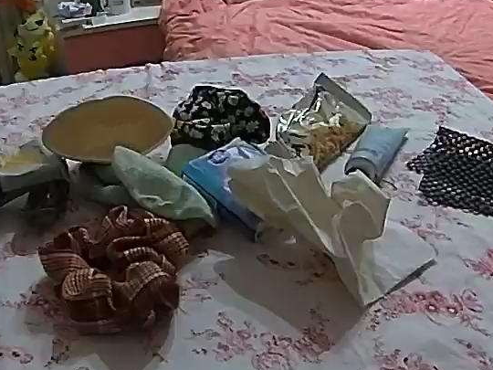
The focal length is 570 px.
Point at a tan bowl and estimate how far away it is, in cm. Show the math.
Pixel: (105, 128)
Endpoints: (43, 142), (171, 118)
Span in the image = √((171 − 43)² + (142 − 118)²) = 130 px
Physical span ≈ 9.3 cm
Depth = focal length × physical span ÷ span in the image = 570 × 9.3 ÷ 130 = 40.8 cm
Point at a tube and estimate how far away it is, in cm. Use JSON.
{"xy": [374, 151], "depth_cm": 40.4}
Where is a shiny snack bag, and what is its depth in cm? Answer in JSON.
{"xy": [324, 128], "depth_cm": 44.1}
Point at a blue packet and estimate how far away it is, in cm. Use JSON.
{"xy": [216, 170], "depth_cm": 36.5}
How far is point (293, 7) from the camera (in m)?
1.959
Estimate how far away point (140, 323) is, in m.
0.279
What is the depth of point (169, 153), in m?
0.407
